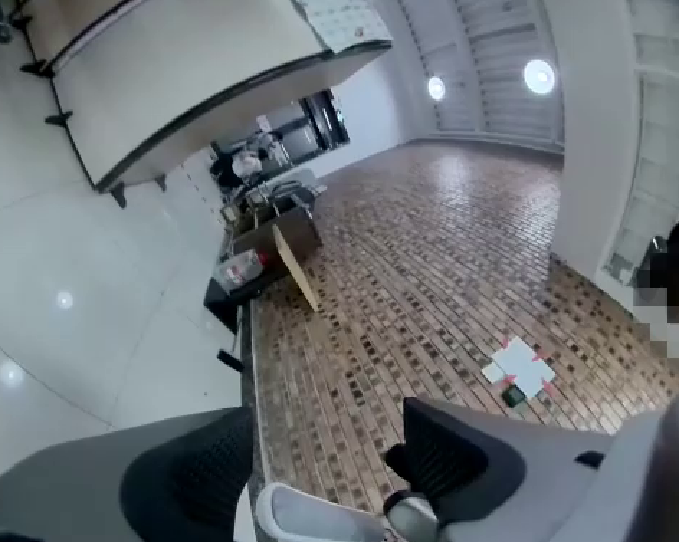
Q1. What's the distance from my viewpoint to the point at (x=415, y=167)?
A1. 3.79 meters

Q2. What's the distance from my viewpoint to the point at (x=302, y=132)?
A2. 5.01 meters

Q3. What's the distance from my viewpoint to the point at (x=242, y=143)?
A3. 4.36 meters

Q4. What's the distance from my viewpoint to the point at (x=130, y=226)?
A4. 0.96 meters

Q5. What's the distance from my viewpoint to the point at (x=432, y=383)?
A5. 0.97 meters

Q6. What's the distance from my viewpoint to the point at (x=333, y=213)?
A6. 3.20 meters

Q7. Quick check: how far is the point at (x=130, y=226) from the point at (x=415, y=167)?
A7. 4.17 meters

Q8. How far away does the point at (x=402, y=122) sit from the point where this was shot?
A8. 5.60 meters

